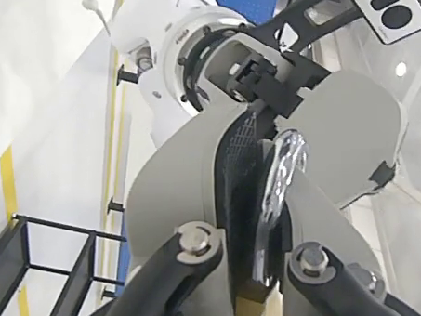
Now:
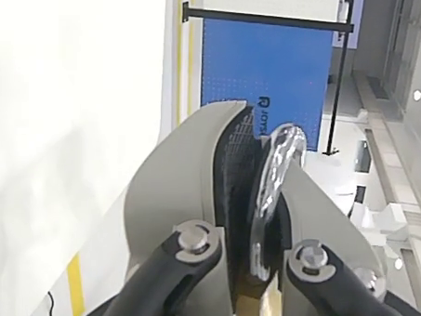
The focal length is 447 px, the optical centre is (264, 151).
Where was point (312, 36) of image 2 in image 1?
out of view
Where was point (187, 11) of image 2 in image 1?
out of view
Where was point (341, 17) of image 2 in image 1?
out of view
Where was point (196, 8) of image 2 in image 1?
out of view
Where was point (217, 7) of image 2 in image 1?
out of view
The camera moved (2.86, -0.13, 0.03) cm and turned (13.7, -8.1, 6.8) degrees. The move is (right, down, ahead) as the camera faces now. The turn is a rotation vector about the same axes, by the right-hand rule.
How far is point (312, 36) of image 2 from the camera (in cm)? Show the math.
Same point in image 1: out of view, so can't triangulate
Depth ≈ 314.4 cm
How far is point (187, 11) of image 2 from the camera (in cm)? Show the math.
Same point in image 1: out of view, so can't triangulate
Depth ≈ 315.8 cm
